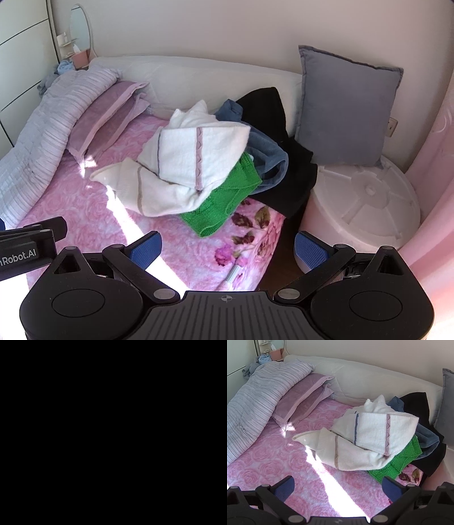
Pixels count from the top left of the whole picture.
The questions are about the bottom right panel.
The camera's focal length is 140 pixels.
* **depth of the rolled striped duvet located at (234, 417):** 757 mm
* **depth of the pink rose bedspread located at (267, 458):** 654 mm
* **depth of the blue garment located at (426, 439):** 538 mm
* **depth of the spot at pixel (341, 401):** 1041 mm
